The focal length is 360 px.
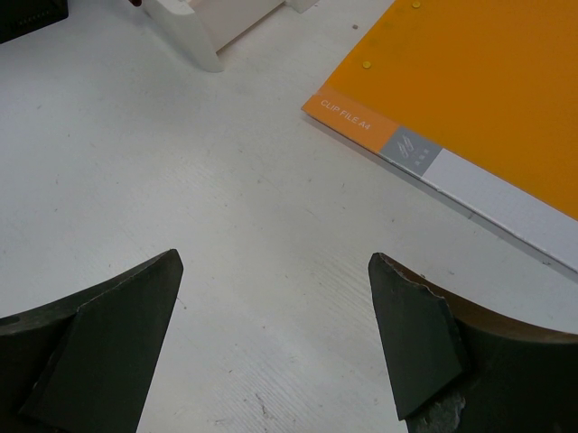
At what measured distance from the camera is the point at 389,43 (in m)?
0.34

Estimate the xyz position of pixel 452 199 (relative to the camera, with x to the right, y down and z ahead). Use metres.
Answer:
(0.135, -0.018, 0.292)

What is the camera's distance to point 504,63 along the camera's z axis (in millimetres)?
317

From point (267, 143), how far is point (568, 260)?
0.864 ft

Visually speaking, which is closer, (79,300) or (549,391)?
(549,391)

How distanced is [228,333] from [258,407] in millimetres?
61

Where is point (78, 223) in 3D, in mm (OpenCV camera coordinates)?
(-213, 1, 355)

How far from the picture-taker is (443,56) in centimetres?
32.9

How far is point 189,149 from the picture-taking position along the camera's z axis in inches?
14.13

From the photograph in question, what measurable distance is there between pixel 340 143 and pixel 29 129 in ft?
1.19

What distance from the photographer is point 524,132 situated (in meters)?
0.29

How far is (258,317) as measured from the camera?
293 millimetres

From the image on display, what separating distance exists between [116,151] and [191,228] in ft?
0.43

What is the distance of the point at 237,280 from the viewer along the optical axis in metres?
0.31

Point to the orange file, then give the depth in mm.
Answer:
(488, 81), 314 mm

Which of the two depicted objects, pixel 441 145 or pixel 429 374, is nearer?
pixel 429 374

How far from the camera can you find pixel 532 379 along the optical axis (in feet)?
0.17

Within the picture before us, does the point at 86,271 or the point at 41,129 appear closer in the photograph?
the point at 86,271
